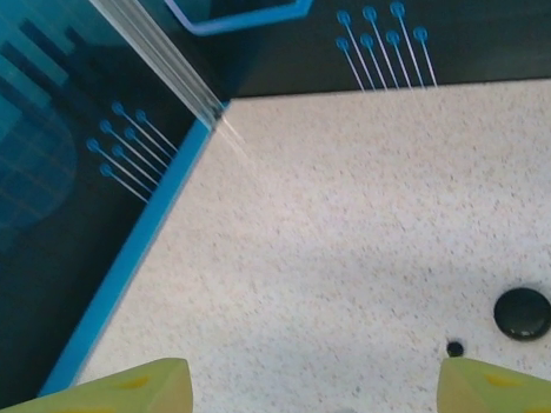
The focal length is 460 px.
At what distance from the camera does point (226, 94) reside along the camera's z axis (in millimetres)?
845

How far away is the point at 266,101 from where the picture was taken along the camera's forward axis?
788 millimetres

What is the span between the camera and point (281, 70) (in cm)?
72.5

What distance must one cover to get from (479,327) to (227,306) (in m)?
0.30

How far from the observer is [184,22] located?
0.73 metres

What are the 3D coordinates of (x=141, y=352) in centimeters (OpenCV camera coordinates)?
(-17.5, 19.2, 61.6)

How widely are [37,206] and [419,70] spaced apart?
56.2cm

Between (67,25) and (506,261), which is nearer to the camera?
(506,261)

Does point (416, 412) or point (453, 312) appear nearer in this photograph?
point (416, 412)

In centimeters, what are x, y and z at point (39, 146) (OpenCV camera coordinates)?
(-32.8, -8.4, 66.4)

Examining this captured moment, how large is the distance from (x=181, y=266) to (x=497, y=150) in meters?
0.45

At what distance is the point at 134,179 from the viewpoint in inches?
31.02

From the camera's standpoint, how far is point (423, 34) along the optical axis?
55.7cm

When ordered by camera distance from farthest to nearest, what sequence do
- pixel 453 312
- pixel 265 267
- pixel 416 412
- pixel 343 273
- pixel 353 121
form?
pixel 353 121 → pixel 265 267 → pixel 343 273 → pixel 453 312 → pixel 416 412

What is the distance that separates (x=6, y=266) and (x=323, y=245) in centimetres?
43.1

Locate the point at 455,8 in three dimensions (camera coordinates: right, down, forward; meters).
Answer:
(0.204, -0.225, 0.509)

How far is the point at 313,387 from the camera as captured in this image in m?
0.47

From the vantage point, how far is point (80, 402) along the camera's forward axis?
0.242 feet

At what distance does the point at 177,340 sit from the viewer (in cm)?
59.7

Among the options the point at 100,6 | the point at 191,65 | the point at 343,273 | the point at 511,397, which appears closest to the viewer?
the point at 511,397

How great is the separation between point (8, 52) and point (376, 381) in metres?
0.61

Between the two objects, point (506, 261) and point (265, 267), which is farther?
point (265, 267)

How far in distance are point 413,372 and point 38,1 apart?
66.7 centimetres
